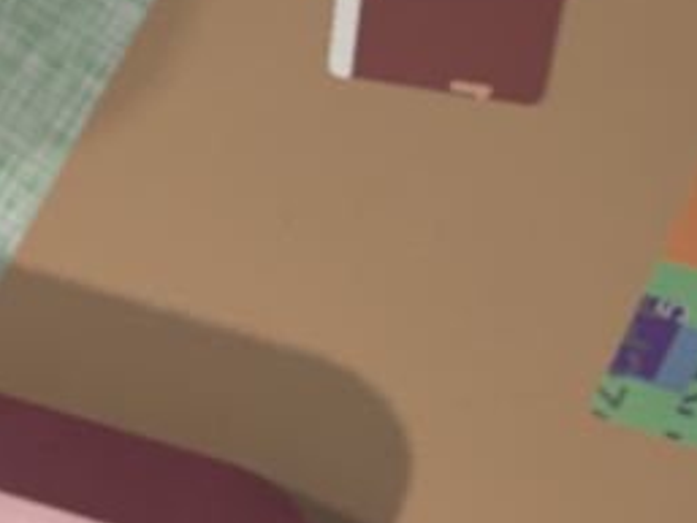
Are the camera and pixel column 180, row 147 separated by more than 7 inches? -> yes
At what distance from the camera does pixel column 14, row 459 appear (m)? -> 0.393
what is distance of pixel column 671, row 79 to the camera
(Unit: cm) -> 34.2
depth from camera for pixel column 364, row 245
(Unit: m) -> 0.375
